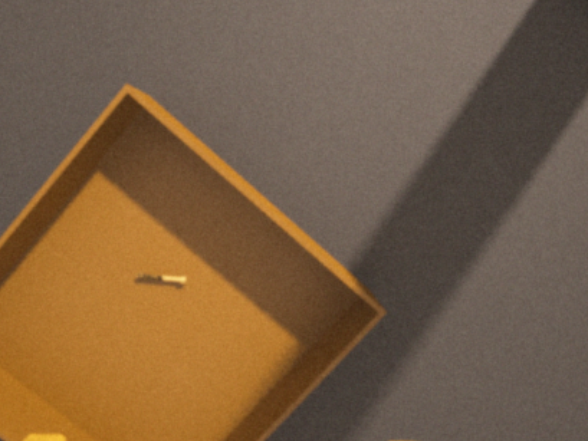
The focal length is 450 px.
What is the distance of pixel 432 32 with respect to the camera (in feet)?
0.771

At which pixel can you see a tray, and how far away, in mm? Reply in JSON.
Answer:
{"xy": [134, 342], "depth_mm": 244}

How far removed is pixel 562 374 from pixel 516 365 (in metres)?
0.027

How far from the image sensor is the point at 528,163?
0.811 feet

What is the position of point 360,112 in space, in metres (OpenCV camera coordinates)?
(0.034, -0.056, 0.238)

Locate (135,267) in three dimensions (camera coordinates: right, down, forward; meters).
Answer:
(-0.086, 0.026, 0.239)

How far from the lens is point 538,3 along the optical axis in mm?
236

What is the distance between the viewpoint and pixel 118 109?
200 mm

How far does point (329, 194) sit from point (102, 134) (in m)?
0.117

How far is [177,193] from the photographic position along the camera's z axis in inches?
9.25

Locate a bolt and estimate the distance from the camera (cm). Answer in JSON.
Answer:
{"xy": [164, 277], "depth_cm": 23.7}

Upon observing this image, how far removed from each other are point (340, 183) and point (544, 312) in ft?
0.446

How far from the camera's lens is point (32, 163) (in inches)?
9.11

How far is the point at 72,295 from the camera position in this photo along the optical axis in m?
0.239

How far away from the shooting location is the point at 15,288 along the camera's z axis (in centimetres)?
23.6
